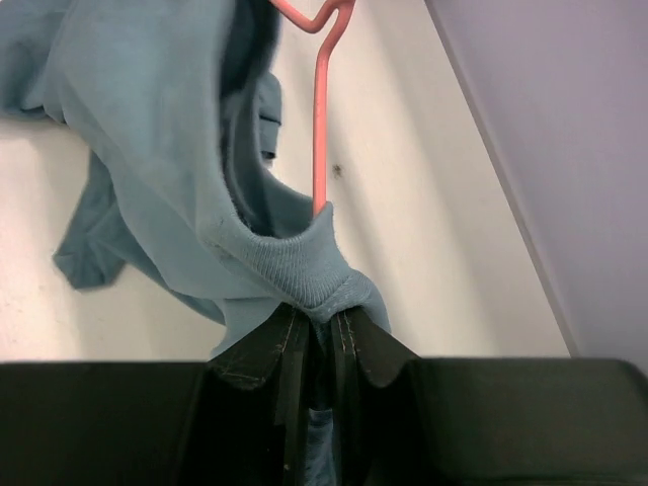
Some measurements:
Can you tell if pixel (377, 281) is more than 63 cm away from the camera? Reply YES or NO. NO
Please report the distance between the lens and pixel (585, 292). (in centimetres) Around 55.5 cm
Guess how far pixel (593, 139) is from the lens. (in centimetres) Around 49.9 cm
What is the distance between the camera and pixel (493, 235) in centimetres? Around 56.9 cm
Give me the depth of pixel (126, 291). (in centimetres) Around 38.2 cm
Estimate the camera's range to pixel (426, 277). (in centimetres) Around 50.9 cm
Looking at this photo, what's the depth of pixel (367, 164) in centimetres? Around 51.9 cm
